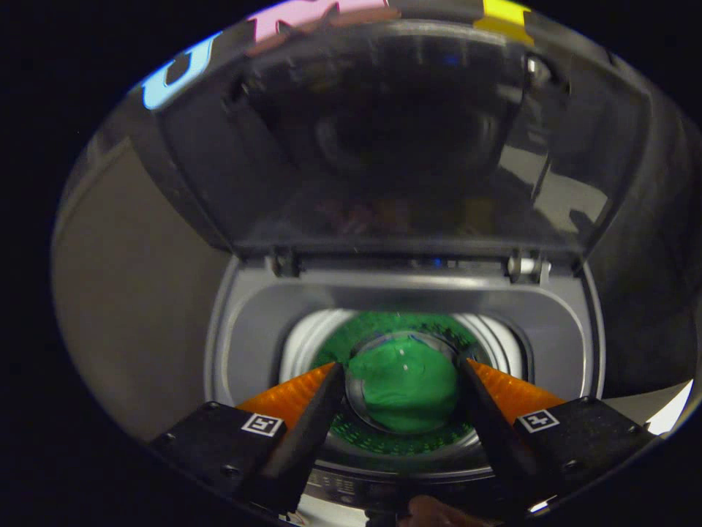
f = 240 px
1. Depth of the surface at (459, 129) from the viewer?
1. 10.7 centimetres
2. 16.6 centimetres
1. 10.7 centimetres
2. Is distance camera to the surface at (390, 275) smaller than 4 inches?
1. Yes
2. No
2. No
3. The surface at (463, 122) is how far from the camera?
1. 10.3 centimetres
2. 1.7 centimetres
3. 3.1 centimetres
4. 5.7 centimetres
1. 10.3 centimetres
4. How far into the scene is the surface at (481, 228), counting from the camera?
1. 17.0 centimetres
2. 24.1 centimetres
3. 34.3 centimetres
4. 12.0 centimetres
1. 17.0 centimetres
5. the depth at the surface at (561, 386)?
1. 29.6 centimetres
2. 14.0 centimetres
2. 14.0 centimetres
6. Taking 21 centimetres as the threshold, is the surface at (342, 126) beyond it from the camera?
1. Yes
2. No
2. No
